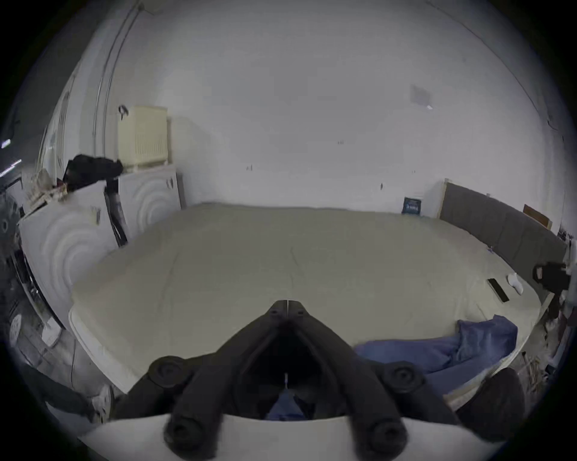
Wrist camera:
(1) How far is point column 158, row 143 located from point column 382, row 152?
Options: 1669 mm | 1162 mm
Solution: 1669 mm
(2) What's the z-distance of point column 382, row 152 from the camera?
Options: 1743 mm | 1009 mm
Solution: 1009 mm
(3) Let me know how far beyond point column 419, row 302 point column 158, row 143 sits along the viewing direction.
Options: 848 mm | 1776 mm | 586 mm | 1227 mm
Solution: 586 mm
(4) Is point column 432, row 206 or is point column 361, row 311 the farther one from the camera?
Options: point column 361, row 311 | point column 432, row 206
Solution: point column 432, row 206
